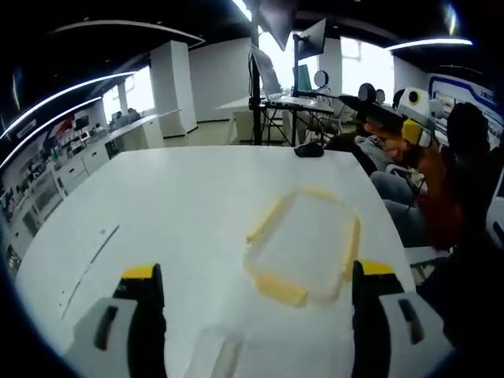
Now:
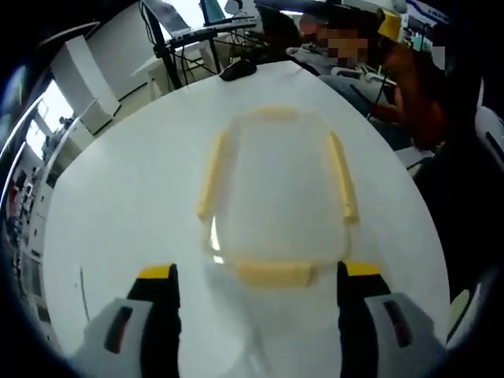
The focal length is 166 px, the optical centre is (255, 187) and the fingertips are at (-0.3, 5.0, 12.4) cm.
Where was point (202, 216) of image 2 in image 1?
[250, 239]
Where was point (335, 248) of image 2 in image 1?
[327, 288]
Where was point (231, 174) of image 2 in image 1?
[279, 224]
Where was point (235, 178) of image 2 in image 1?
[280, 227]
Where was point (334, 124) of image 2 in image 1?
[363, 214]
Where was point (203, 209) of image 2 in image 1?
[252, 235]
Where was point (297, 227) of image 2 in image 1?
[307, 266]
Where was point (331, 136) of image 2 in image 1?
[354, 221]
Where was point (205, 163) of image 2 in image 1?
[263, 210]
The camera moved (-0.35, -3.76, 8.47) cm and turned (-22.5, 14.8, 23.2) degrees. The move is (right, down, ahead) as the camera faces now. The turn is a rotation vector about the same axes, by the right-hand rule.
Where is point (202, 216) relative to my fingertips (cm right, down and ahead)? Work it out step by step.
Same point in image 1: (250, 239)
Lens distortion: small
Corrected for the turn = (250, 239) rotated by (22.5, -14.8, -23.2) degrees = (216, 181)
Shift in y = 181 - 216 = -35 px
Pixels from centre = 181 - 187 = -6 px
Depth = (focal length × move down - pixels from centre × move ahead) / shift = (166 × (-3.76) - (-6) × 8.47) / (-35) = (-624.16 - (-50.82)) / (-35) = -573.34 / (-35) = 16.4 cm
Right of the camera ≈ -5.4 cm
Down from the camera ≈ 2.9 cm
Offset = (right, down, depth) - fingertips = (-5.4, 2.9, 16.4) - (-0.3, 5.0, 12.4) = (-5.1, -2.1, 4.0) cm
Between the fingers? no
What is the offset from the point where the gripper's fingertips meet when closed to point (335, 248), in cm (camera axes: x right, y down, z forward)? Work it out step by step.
Same point in image 1: (327, 288)
Lens distortion: too large to triangulate
Depth ≈ 13.5 cm
Right of the camera ≈ 7.5 cm
Down from the camera ≈ 5.7 cm
Offset = (right, down, depth) - fingertips = (7.5, 5.7, 13.5) - (-0.3, 5.0, 12.4) = (7.8, 0.7, 1.1) cm
Between the fingers? no
